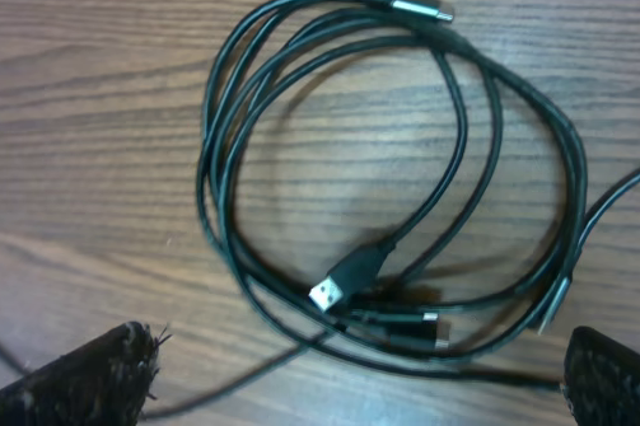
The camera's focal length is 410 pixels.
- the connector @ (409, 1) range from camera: 0.19 meters
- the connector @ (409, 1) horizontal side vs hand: right
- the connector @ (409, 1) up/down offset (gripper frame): up by 0.07 meters
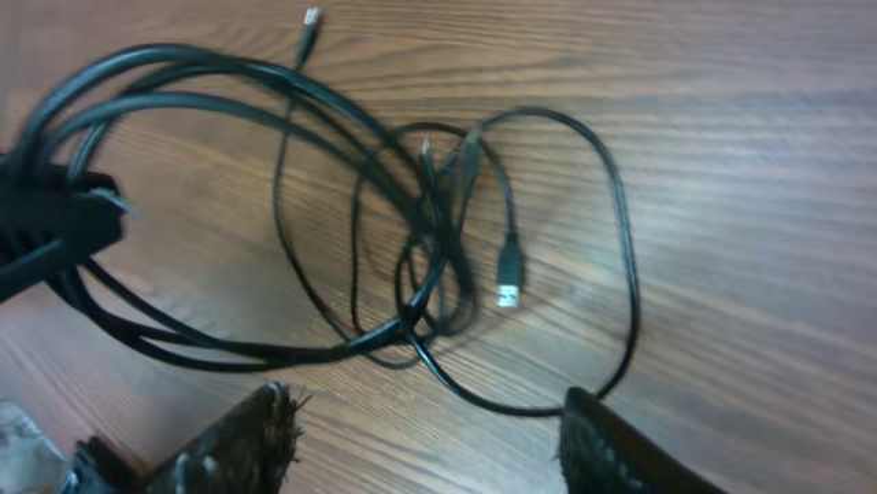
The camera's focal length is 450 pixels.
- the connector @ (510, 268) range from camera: 0.29 meters
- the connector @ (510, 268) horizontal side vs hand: right
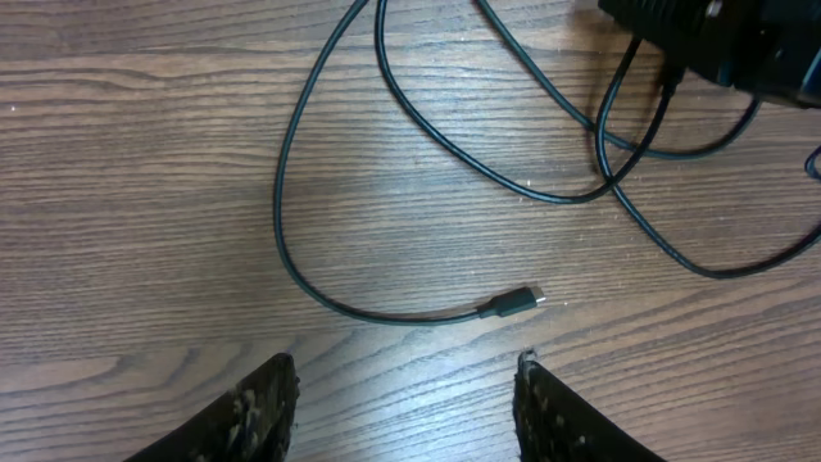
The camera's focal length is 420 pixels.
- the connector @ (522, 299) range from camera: 0.25 meters
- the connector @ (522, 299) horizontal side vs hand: right
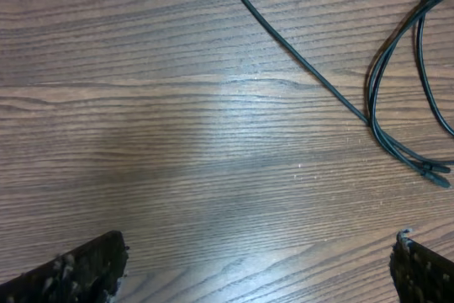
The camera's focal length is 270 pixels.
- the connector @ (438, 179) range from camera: 0.29 meters
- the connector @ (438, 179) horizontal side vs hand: right
